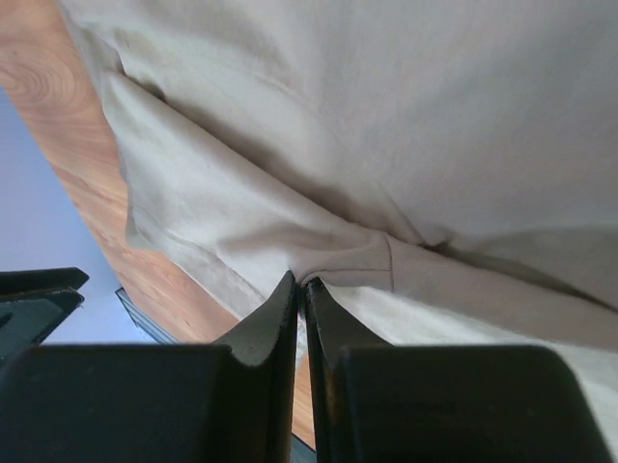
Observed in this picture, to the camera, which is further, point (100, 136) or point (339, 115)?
point (100, 136)

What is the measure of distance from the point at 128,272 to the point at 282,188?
0.441 meters

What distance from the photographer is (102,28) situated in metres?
0.191

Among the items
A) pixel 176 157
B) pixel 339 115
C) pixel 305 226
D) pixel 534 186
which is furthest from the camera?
pixel 176 157

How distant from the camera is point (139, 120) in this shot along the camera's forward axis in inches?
7.92

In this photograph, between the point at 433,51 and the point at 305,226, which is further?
the point at 305,226

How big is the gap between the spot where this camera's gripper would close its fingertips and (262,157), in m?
0.058

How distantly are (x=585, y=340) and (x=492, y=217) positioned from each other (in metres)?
0.043

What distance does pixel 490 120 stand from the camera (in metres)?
0.096

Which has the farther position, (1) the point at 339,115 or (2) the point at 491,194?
(1) the point at 339,115

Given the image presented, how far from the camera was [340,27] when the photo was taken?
111mm

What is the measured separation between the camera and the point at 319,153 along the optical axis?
0.469ft

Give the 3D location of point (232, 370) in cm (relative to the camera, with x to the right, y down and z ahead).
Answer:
(-0.8, 1.5, 3.9)

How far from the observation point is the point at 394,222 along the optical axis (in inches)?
5.27

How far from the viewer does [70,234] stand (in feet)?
1.882

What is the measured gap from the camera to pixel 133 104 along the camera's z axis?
0.197 m

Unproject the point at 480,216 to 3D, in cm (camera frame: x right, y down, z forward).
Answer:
(5.2, -0.4, 11.0)

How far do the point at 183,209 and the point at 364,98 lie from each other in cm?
14.4

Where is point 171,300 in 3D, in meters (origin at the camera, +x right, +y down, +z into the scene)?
(-0.160, 0.085, 0.448)

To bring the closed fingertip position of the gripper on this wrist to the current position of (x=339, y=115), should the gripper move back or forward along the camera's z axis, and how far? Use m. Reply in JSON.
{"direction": "back", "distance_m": 0.022}

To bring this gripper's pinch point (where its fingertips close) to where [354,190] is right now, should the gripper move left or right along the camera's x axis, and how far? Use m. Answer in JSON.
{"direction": "right", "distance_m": 0.020}

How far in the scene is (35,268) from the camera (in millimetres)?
555

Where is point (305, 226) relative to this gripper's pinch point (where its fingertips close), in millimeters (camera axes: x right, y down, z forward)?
(1, -22, 11)

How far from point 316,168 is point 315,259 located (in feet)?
0.120

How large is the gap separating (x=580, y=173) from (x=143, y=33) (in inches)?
7.21

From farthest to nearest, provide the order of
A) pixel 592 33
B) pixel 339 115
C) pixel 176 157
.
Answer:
pixel 176 157, pixel 339 115, pixel 592 33

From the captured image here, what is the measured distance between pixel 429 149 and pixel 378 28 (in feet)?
0.123
